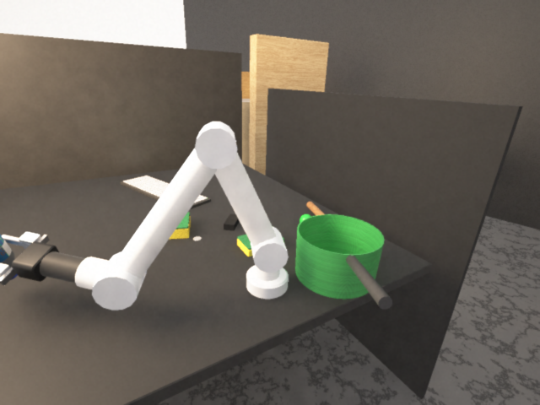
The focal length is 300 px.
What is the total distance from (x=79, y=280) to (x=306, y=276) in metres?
0.449

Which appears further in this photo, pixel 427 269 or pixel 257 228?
pixel 427 269

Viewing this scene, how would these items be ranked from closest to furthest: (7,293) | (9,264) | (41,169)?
(9,264) < (7,293) < (41,169)

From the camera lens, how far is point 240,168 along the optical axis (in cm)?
55.6

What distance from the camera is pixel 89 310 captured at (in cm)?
59.8

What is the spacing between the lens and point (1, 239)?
0.556 metres

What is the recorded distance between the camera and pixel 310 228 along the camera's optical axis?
2.578 ft

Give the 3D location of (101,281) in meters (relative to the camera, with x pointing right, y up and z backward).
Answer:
(-0.284, -0.133, -0.500)

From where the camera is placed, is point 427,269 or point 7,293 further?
point 427,269

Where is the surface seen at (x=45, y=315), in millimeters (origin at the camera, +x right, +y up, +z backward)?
(-440, -222, -582)

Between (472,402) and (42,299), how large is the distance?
1.453 m

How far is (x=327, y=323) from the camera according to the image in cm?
147.2

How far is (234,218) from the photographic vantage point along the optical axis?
3.172 ft

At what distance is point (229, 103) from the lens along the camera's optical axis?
1.567 metres

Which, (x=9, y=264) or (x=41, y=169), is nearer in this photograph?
(x=9, y=264)

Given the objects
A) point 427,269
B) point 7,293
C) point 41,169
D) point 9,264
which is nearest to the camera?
point 9,264

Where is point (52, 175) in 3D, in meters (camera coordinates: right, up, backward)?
(-0.931, 0.117, -1.272)

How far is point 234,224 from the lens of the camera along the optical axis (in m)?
0.938

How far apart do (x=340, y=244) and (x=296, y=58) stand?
1.754 meters

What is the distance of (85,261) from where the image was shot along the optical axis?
21.22 inches

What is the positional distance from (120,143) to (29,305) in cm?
92.1

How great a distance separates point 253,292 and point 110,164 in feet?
3.527

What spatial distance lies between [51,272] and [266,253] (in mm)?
393
